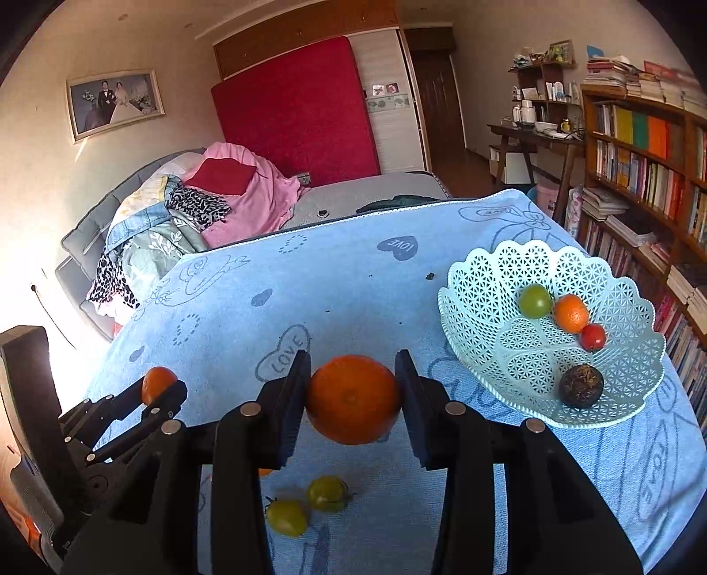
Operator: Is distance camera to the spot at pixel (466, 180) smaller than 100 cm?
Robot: Nope
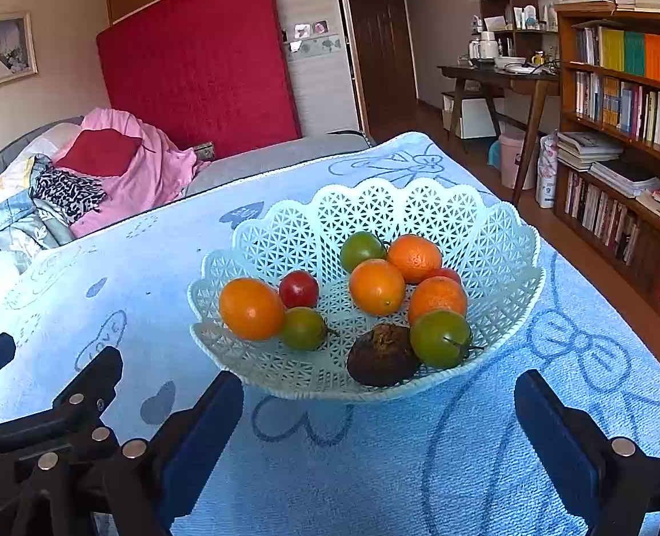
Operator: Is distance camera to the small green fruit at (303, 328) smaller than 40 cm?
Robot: Yep
